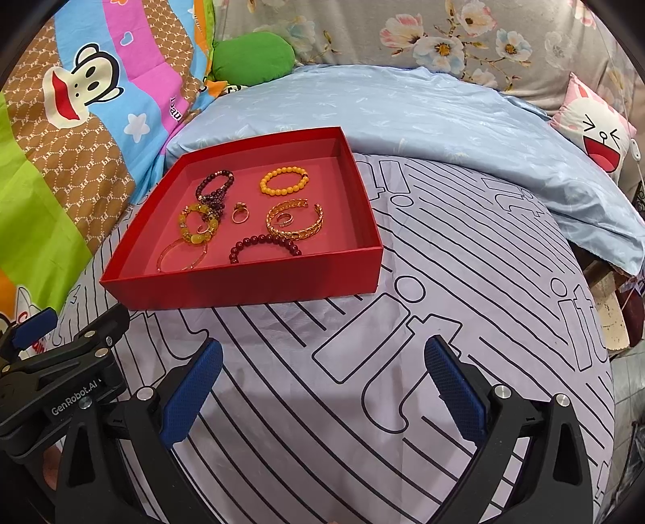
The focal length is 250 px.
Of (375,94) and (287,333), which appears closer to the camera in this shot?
(287,333)

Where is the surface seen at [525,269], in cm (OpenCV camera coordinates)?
(20.3, -0.3, 19.2)

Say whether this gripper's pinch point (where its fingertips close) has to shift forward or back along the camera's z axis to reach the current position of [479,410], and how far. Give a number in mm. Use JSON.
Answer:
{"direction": "back", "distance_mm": 72}

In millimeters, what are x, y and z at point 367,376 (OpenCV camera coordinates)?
(29, 69, 152)

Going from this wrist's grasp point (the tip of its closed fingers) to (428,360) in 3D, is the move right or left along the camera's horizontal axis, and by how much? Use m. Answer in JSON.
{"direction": "right", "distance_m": 0.048}

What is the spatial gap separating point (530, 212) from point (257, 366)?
1.222ft

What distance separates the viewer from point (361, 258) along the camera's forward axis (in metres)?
0.156

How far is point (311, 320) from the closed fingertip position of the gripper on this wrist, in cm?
5.2

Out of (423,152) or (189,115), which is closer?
(423,152)

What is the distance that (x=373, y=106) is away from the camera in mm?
415

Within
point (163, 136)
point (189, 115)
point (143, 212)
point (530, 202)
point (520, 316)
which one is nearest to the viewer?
point (520, 316)

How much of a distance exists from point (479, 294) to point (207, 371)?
0.202 metres

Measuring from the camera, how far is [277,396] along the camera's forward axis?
5.80 inches

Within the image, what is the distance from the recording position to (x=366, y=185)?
287 millimetres

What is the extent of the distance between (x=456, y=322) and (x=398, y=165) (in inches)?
9.03

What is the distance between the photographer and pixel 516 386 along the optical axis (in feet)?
0.421

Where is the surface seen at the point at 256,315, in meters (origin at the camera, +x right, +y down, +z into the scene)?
(-0.052, 0.034, 0.186)

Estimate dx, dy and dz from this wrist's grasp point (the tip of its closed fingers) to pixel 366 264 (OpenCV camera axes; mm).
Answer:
(26, -41, 31)

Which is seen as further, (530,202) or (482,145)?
(482,145)

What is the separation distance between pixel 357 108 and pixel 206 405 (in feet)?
1.666

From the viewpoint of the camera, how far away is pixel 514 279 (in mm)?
186

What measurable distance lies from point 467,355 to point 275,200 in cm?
24.8

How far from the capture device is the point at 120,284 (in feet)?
0.520

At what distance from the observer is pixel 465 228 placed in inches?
9.06

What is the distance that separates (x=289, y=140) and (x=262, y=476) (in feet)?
1.200

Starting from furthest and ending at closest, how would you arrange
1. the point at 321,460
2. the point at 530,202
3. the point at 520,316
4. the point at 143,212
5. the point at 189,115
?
the point at 189,115 > the point at 530,202 > the point at 143,212 > the point at 520,316 > the point at 321,460

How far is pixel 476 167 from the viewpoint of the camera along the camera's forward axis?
0.303m
